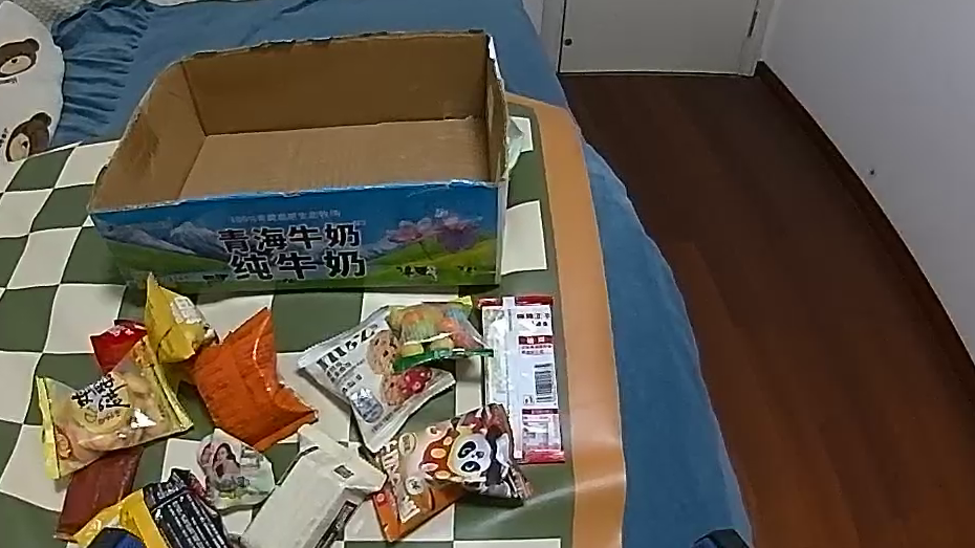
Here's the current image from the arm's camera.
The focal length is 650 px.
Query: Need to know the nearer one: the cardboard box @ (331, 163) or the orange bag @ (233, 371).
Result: orange bag
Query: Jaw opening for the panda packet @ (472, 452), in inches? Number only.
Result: 2.4
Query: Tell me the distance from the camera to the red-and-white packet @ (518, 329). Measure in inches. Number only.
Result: 19.6
